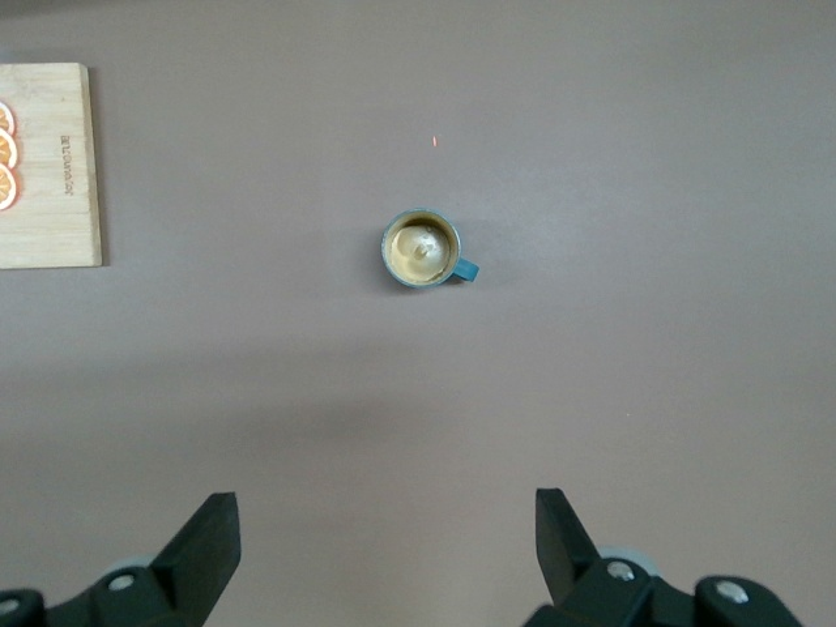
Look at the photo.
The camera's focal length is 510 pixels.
> What vertical jog, in the gripper frame, puts the fingertips in line with the small handle (cm)?
up: 6.2
> In the left-right direction, how far is the small handle from the fingers (cm)?
right: 6.5
> Need depth of the small handle from the camera. I need it in cm.
58.0
